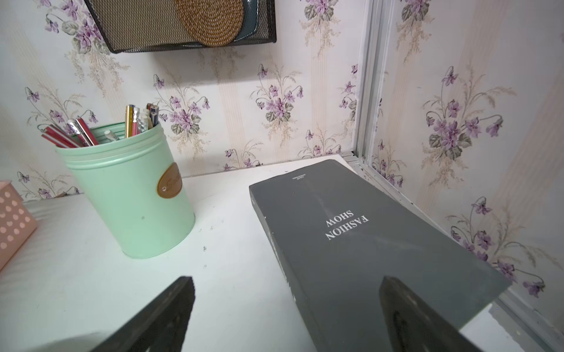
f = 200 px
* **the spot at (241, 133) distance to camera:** 49.7 cm
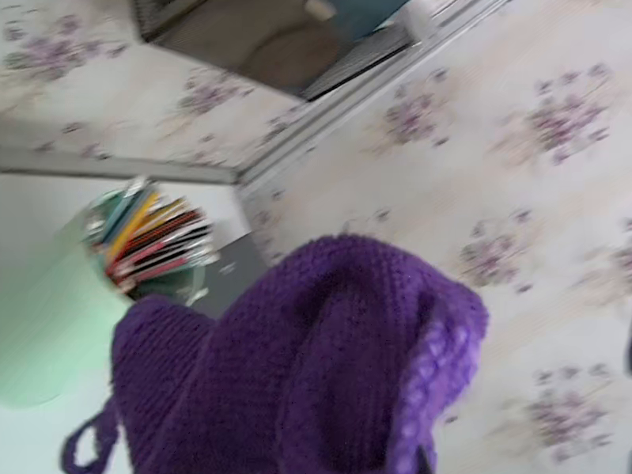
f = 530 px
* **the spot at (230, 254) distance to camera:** 72.2 cm
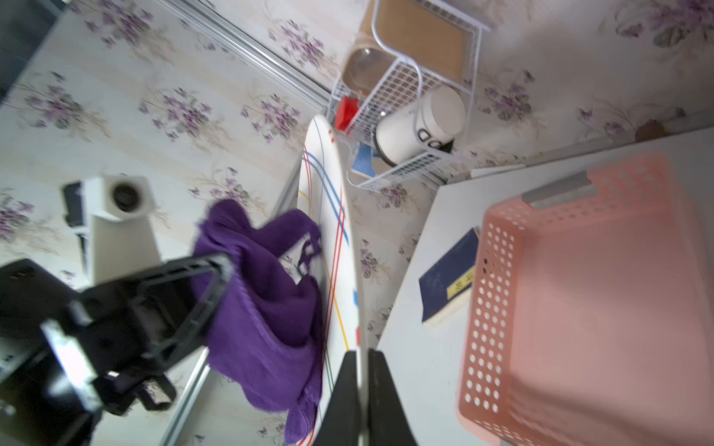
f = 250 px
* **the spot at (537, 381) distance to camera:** 31.9 cm
